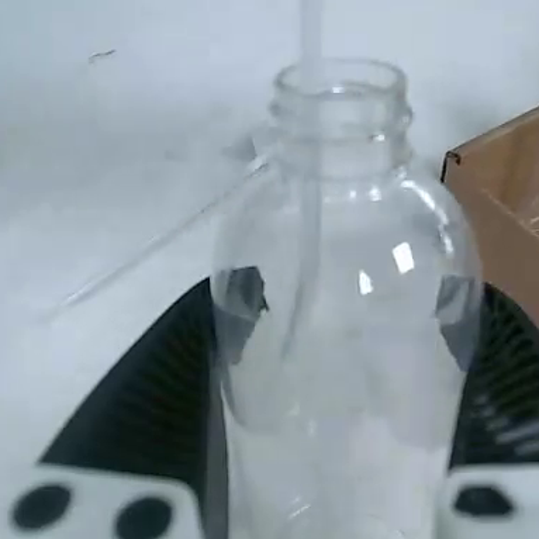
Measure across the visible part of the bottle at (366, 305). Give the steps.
Real size ≈ 4.7 cm
Endpoints: (216, 305), (479, 305)
Apparent size = 479 − 216 = 263 px
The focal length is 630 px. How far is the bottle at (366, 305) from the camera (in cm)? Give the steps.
Distance from the camera = focal length × real size ÷ apparent size = 630 × 4.7 ÷ 263 = 11.3 cm
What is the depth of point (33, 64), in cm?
32.2
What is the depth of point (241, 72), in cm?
32.6
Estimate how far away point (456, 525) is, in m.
0.073
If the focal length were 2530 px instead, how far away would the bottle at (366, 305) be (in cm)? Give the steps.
Distance from the camera = focal length × real size ÷ apparent size = 2530 × 4.7 ÷ 263 = 45.2 cm
